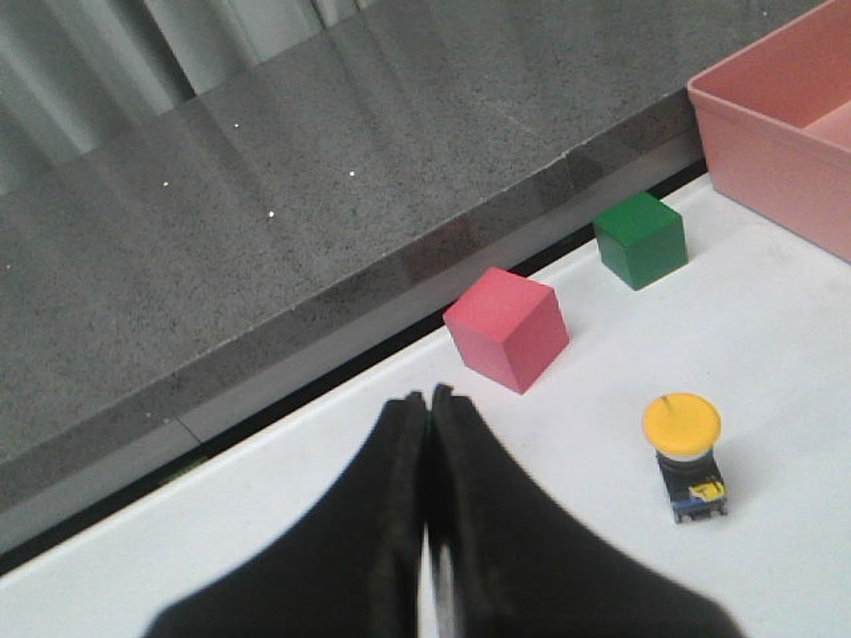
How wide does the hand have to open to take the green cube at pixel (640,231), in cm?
7.2 cm
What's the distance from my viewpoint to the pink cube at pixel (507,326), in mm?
452 mm
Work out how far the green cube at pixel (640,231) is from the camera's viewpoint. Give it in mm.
490 mm
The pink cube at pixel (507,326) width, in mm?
81 mm
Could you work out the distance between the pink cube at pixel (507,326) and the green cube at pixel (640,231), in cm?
13.0 cm
